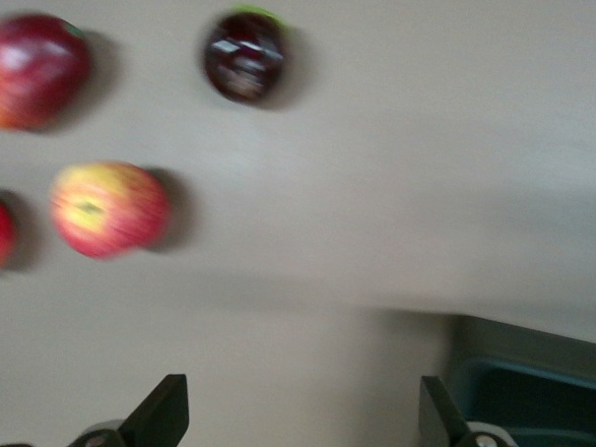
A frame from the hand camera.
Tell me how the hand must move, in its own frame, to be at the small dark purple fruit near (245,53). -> 4.4 centimeters left, 18.1 centimeters up, 10.7 centimeters forward
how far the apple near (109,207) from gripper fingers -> 20.7 centimeters
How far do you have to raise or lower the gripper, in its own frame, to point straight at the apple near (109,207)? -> 8.1 centimeters up
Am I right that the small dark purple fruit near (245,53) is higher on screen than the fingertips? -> yes
